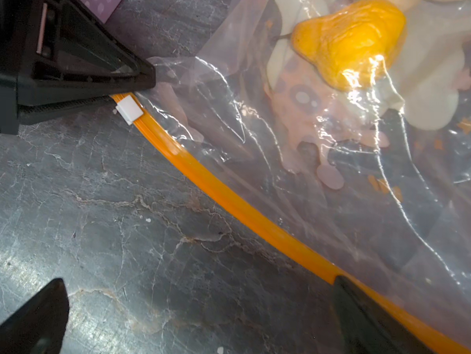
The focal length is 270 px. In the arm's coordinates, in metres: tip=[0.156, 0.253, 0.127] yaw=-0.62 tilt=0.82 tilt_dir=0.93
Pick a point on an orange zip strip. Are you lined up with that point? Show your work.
Orange zip strip: at (232, 206)
Going straight down, the gripper lands at: (194, 271)
Error right in the image: about 0.030 m
Error up in the image: about 0.047 m
Image right, in the arm's axes = (cos(yaw), sin(yaw)) = (cos(-0.62), sin(-0.62)) = (0.814, -0.581)
Image up, in the arm's axes = (-sin(yaw), cos(yaw)) = (0.581, 0.814)
Move = error right * image right + error up * image up = 0.030 * (0.814, -0.581) + 0.047 * (0.581, 0.814) = (0.052, 0.021) m
Goal = tip + move = (0.156, 0.253) + (0.052, 0.021) = (0.208, 0.274) m
Distance to move = sqrt(0.052^2 + 0.021^2) = 0.056 m
Lined up (within 0.02 m)? 0.056 >= 0.02, so no
